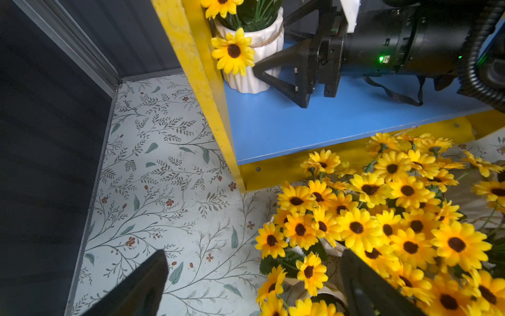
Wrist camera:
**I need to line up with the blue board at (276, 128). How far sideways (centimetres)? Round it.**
3 cm to the right

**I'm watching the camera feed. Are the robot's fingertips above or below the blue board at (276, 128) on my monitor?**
below

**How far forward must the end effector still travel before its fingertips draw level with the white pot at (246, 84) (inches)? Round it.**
~8 in

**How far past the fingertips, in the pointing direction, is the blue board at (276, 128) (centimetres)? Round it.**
~17 cm

